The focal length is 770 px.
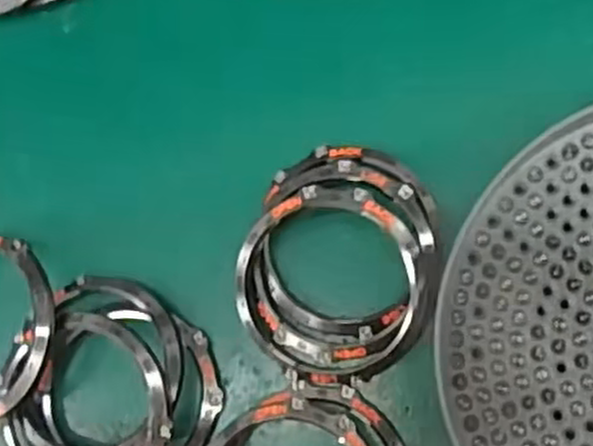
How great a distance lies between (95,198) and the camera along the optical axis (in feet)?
0.689

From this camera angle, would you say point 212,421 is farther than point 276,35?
No

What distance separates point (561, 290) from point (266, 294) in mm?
72

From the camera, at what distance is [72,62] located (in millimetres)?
219

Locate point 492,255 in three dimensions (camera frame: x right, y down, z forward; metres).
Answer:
(0.047, 0.008, 0.183)

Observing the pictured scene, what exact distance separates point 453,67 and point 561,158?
0.040 metres

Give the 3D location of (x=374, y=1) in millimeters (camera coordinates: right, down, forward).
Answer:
(21, -58, 210)

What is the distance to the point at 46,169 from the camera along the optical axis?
21.3cm

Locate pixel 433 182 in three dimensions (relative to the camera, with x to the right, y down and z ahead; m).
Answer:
(0.036, -0.010, 0.200)

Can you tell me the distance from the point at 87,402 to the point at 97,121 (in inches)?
2.99

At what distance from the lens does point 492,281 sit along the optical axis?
0.182m

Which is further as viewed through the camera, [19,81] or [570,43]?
[19,81]

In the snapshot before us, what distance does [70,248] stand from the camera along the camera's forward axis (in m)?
0.207

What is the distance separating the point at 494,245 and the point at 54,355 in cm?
11.5

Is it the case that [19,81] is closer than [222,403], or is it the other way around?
[222,403]

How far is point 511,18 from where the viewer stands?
203mm

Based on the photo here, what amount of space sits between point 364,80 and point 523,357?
8.4cm

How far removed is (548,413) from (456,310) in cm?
3.2

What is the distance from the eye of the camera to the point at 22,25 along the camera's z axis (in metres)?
0.222

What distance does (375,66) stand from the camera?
0.210 metres

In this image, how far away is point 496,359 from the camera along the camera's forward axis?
0.585ft
